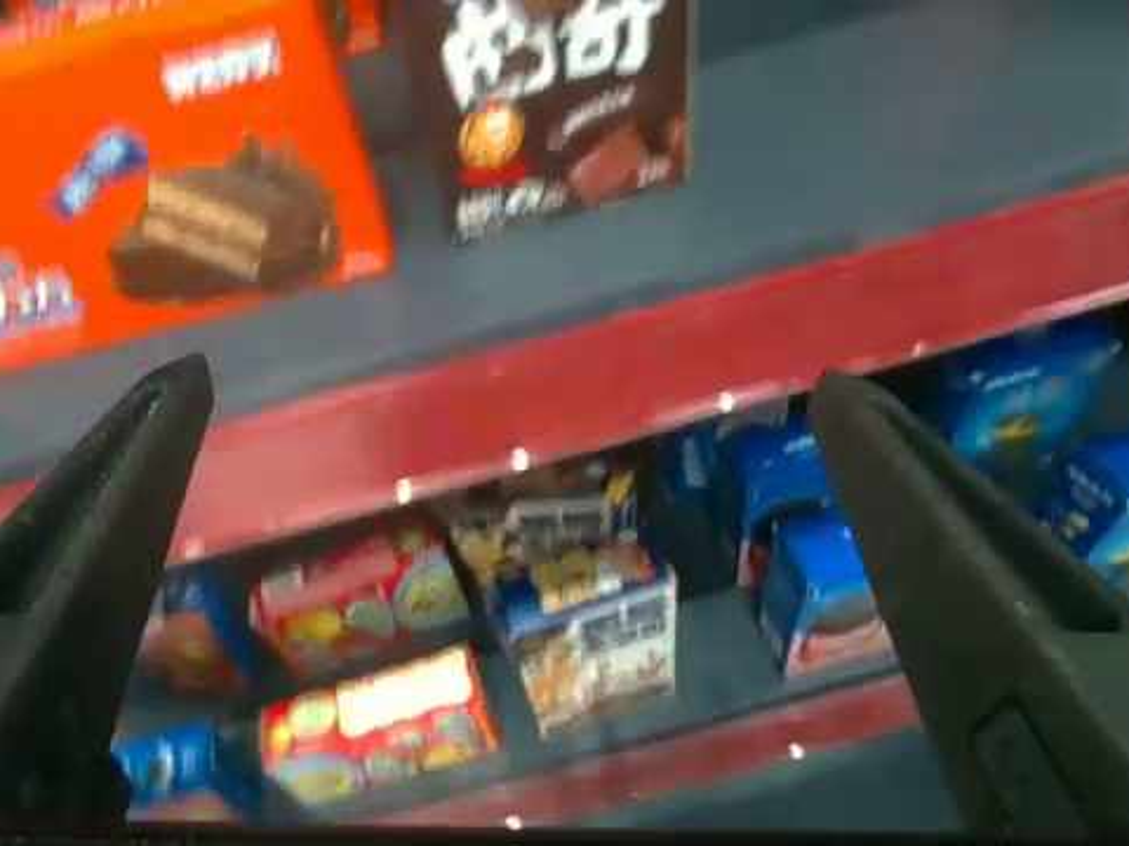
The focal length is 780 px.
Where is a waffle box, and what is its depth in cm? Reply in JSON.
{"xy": [551, 78], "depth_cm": 24.6}
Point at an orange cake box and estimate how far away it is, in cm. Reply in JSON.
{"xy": [76, 179], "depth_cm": 23.8}
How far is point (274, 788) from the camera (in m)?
0.588
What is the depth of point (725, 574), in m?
0.634
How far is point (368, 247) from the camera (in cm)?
27.4
